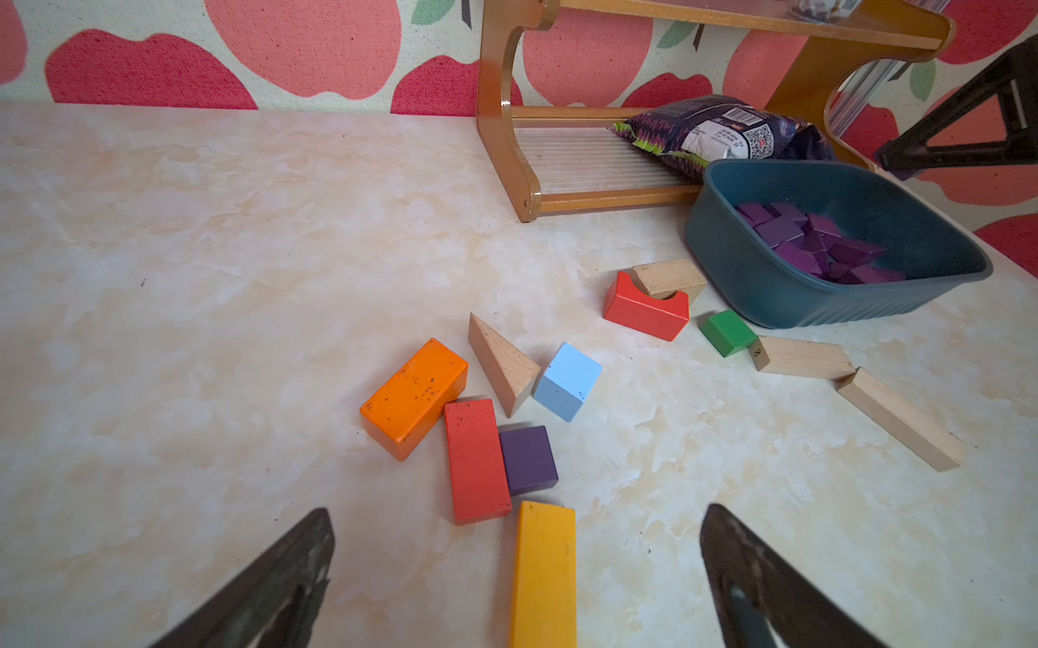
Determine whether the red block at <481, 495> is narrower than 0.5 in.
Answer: Nope
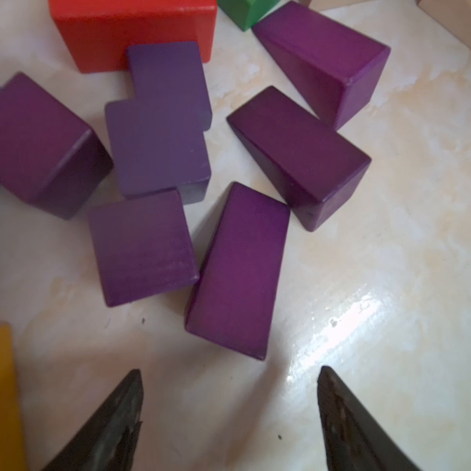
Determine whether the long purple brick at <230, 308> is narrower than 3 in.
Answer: Yep
